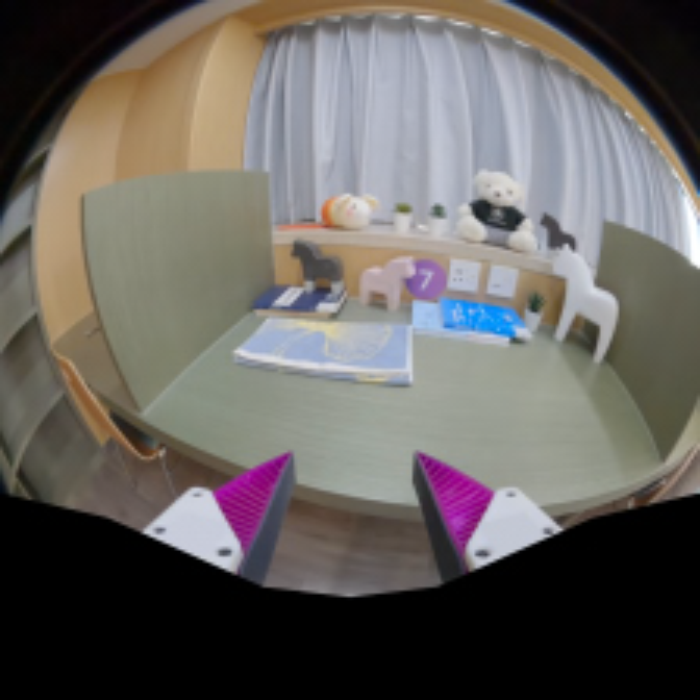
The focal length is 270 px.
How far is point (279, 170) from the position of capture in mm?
1049

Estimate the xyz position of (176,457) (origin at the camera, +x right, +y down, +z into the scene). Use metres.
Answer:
(-0.909, 0.568, 1.128)

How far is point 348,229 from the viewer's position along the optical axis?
778 millimetres

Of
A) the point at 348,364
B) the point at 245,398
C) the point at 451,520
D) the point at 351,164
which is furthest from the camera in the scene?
the point at 351,164

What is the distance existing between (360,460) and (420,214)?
3.445 ft

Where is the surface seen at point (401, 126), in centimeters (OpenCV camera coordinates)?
(22.4, -98.1, 88.3)

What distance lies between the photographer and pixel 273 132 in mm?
935

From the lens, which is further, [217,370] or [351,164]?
[351,164]

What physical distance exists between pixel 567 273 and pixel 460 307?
336mm

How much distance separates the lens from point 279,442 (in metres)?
0.36

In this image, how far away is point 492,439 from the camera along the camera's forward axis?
35.2cm

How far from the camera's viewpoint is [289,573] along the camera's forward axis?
2.355ft

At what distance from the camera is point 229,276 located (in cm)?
60.5

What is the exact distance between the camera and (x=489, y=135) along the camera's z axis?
78.5 centimetres

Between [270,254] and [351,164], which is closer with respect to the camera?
[270,254]

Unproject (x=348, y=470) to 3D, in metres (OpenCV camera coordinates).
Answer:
(-0.003, 0.153, 0.322)

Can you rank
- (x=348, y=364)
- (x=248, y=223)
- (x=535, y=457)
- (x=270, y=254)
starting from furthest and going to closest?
1. (x=270, y=254)
2. (x=248, y=223)
3. (x=348, y=364)
4. (x=535, y=457)

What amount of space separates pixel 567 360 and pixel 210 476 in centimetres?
145.1

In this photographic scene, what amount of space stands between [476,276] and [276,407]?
61.6cm

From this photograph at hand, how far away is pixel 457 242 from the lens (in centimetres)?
67.1

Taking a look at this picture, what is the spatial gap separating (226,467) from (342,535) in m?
0.79

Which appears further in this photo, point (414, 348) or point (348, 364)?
point (414, 348)

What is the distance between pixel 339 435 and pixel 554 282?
2.426 feet
